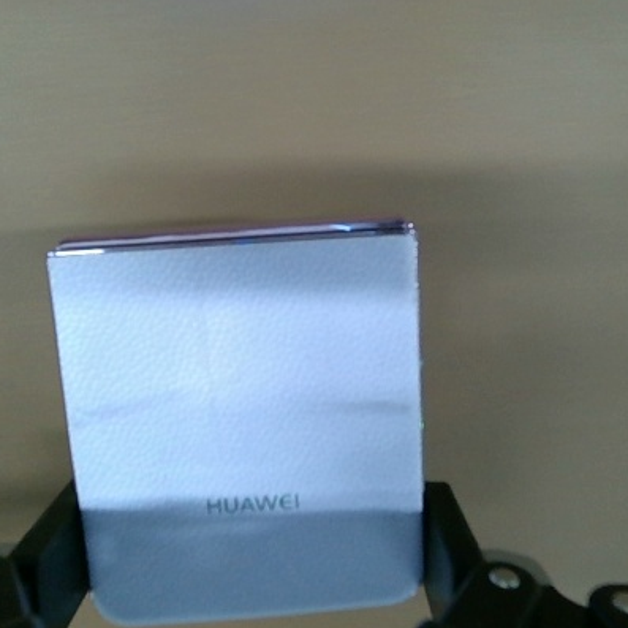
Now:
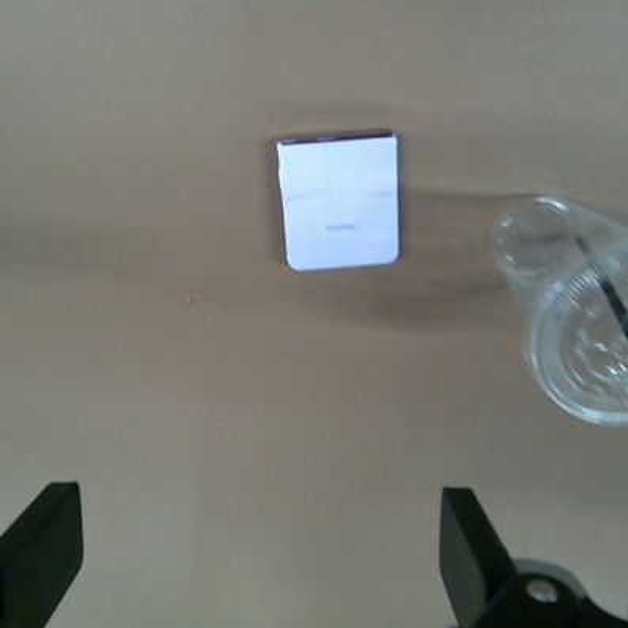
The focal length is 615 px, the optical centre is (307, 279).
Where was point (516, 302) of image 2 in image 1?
out of view
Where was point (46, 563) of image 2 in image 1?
on the gripper
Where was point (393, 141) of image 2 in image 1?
out of view
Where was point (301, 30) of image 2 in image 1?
out of view
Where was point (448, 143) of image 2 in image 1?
out of view
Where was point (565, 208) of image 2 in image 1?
out of view
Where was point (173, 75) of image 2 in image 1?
[469, 260]
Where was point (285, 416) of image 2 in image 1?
out of view
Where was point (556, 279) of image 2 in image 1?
out of view
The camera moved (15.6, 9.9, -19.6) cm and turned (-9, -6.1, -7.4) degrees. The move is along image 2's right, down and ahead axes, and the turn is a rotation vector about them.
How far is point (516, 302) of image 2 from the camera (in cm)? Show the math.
Same point in image 1: out of view, so can't triangulate
Depth ≈ 43.8 cm
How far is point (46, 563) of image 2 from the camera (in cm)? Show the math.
Same point in image 1: it moves with the camera, so can't triangulate
Depth ≈ 13.0 cm
